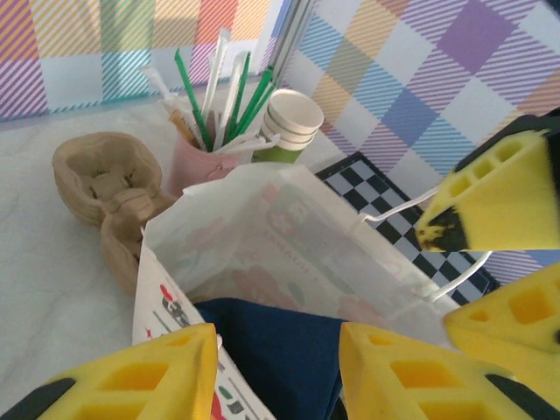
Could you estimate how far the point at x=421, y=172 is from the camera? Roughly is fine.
0.72 m.

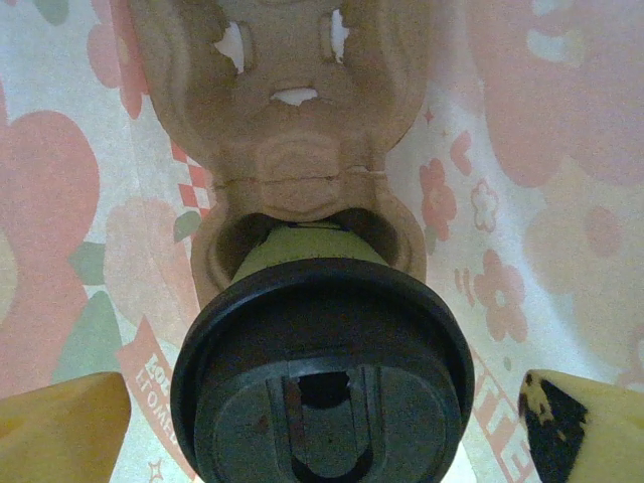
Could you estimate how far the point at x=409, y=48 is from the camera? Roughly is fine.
0.15 m.

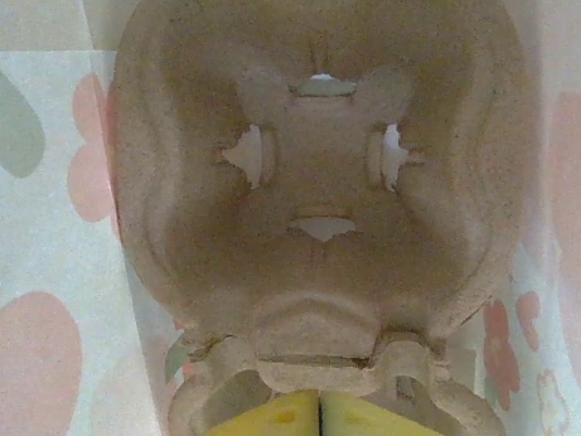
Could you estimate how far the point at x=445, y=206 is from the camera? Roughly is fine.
0.13 m.

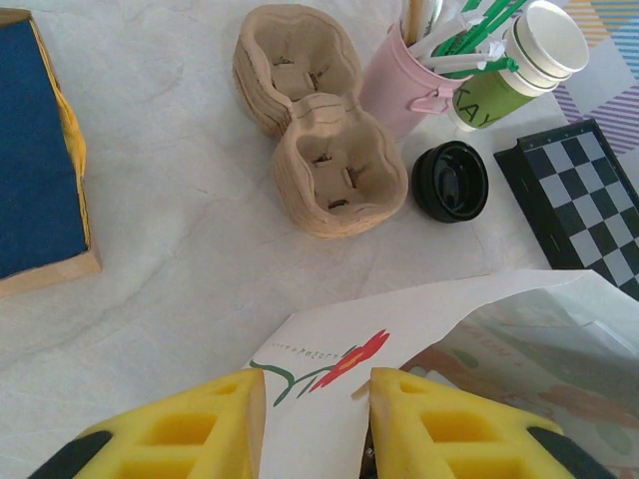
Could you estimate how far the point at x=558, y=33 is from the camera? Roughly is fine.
0.41 m.

